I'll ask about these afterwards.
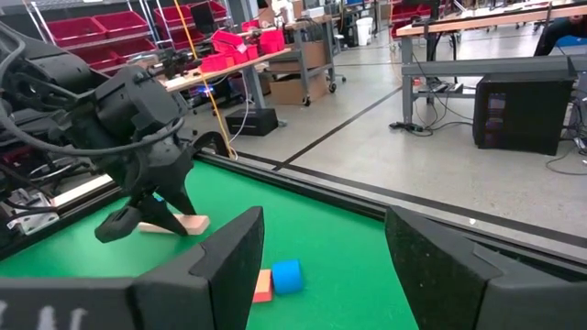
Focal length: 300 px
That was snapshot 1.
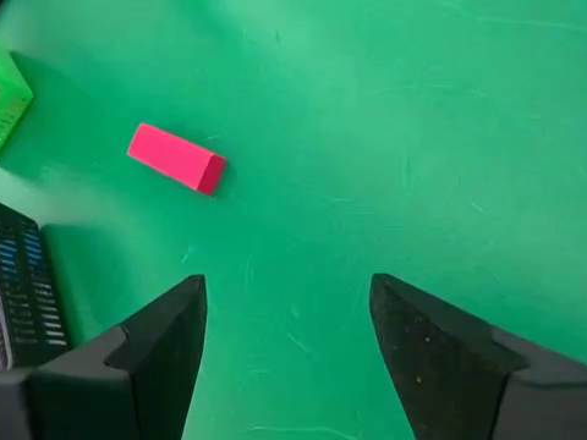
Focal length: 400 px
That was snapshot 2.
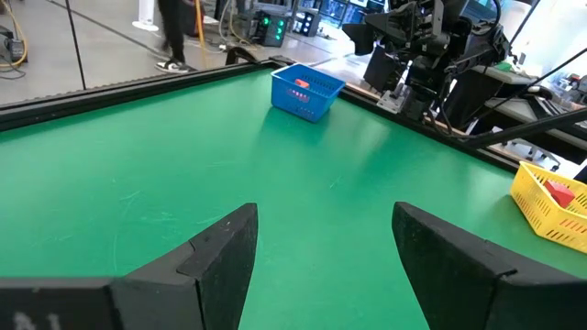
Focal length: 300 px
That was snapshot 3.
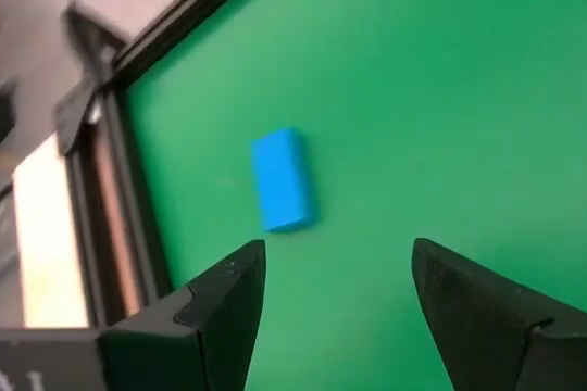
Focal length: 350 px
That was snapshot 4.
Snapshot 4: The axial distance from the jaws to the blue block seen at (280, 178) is eleven centimetres.
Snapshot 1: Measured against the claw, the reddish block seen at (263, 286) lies left.
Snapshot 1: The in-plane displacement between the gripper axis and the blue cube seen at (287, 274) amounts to two centimetres left and sixteen centimetres down.
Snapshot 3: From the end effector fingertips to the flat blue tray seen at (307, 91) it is forty-two centimetres.
